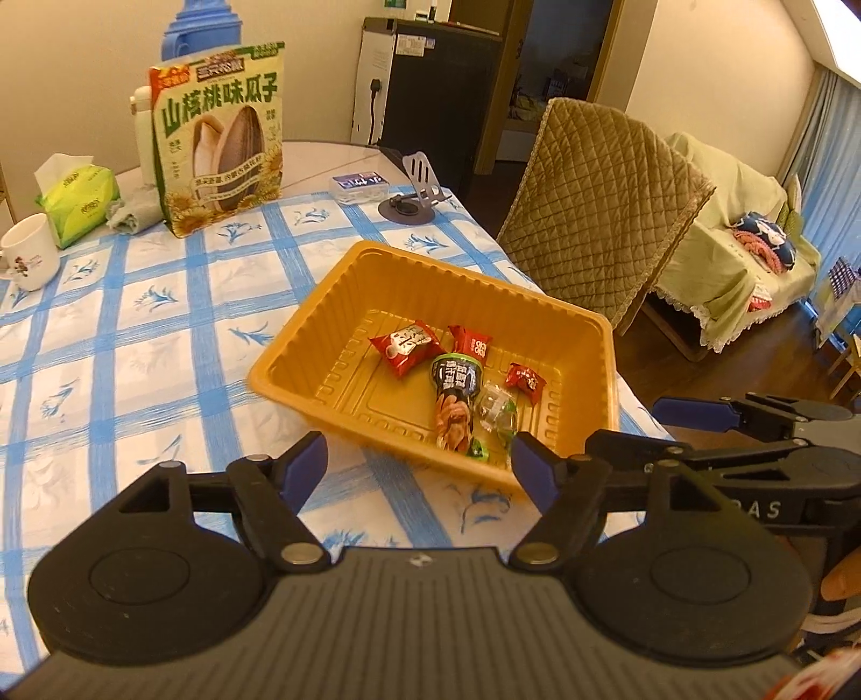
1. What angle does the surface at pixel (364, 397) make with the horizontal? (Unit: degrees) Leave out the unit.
1
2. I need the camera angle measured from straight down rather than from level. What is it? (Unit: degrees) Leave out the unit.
44
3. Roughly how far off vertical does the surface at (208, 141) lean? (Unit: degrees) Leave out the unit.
1
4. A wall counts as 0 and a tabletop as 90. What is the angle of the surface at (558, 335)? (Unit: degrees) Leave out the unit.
14
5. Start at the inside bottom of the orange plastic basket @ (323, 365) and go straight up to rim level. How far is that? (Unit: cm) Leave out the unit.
7
